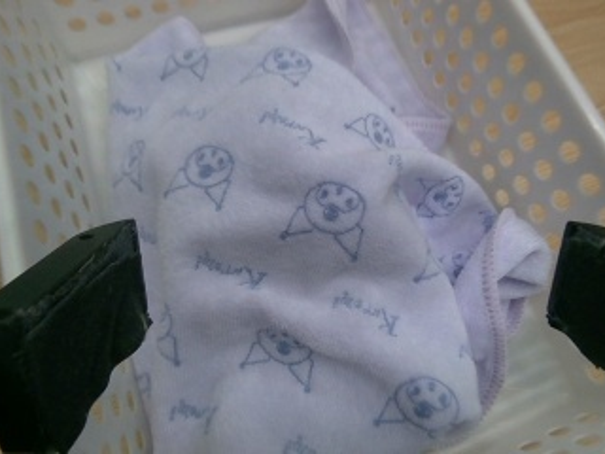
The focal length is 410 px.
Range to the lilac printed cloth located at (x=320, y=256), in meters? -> 0.143 meters.
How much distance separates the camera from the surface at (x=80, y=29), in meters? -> 0.219 meters.
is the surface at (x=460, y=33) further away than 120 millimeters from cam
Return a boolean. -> True
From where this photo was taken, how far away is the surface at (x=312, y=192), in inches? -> 5.6 inches.
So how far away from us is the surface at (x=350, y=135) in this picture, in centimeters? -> 16.4 centimeters.
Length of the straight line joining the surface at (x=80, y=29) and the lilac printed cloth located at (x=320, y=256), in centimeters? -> 18.7 centimeters.
